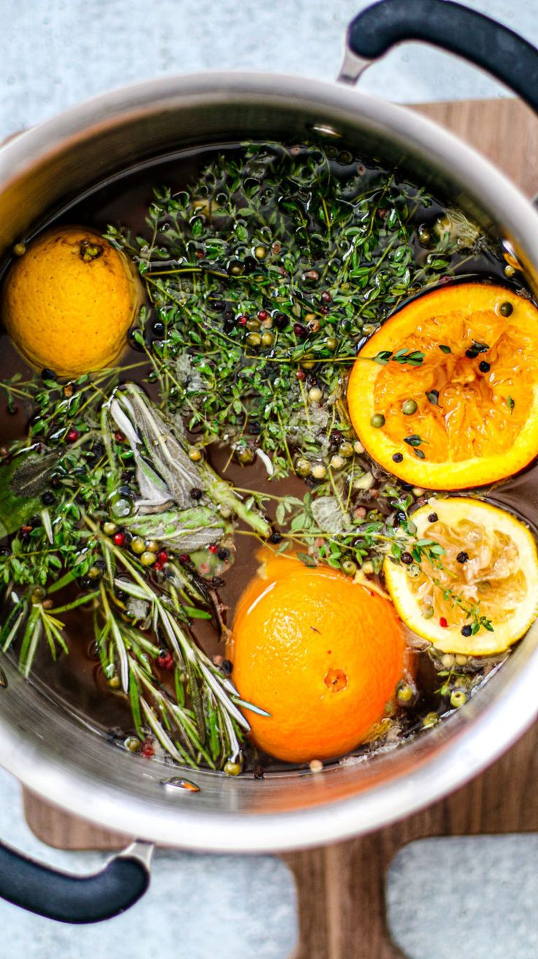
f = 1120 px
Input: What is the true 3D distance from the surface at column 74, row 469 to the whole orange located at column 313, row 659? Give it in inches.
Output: 4.9 inches
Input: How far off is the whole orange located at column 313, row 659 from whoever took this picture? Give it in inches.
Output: 17.0 inches
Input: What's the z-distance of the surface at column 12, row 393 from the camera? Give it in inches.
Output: 18.0 inches
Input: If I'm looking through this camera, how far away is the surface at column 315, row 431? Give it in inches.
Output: 17.8 inches
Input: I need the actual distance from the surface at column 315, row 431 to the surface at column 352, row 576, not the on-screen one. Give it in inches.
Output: 2.4 inches
